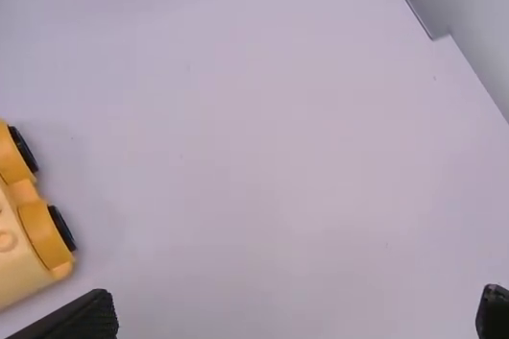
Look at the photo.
Along the gripper's pointing direction, would the studded yellow block lie beyond a 0.048 metres advance? Return JSON.
=> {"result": true}
Along the gripper's pointing direction, would the black wheel at (21,146) lie beyond a 0.23 metres advance? Return JSON.
=> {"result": false}
need to line the fingers up with the black wheel at (21,146), which way, left or right? Return JSON.
=> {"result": "left"}
